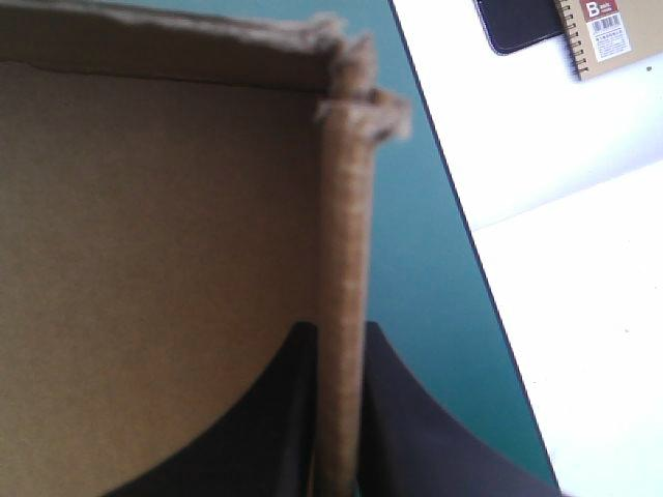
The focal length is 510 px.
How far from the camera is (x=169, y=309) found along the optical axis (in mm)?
165

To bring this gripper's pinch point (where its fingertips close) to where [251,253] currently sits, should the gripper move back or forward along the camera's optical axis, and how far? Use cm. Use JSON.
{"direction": "forward", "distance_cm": 4.3}

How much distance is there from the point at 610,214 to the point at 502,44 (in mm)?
212

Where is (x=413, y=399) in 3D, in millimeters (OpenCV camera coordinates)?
(14, 29, 85)

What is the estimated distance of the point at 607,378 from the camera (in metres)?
0.543

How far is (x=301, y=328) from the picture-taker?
0.114 metres

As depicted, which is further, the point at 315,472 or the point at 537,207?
the point at 537,207

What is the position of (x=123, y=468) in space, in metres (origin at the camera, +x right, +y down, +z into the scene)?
(-0.068, 0.080, 0.169)

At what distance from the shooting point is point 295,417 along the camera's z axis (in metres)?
0.080

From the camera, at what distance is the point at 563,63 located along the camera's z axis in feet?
1.772

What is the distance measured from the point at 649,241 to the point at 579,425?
0.678 feet

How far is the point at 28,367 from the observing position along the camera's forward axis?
0.164 m

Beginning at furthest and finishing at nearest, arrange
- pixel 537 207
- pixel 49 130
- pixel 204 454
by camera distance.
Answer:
pixel 537 207 → pixel 49 130 → pixel 204 454

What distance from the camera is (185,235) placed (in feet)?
0.536

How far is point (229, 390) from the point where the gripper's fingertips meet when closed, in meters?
0.061

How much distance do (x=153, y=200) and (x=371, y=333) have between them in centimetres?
8.8

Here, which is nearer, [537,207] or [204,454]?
[204,454]

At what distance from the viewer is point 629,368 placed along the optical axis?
54.6 centimetres

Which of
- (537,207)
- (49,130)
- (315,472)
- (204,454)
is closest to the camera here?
(204,454)

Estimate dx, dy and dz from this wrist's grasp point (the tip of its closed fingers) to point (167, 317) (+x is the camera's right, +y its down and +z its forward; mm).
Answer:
(-54, -2, 43)

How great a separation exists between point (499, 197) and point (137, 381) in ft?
1.451

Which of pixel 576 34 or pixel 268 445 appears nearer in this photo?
pixel 268 445

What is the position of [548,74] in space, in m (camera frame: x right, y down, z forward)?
(0.228, -0.158, 0.539)

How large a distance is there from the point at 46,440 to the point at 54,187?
0.268ft

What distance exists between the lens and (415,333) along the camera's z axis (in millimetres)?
273

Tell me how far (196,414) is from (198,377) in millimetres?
12

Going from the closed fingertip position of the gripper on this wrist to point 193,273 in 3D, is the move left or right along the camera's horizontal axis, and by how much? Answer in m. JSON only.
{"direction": "left", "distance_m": 0.045}
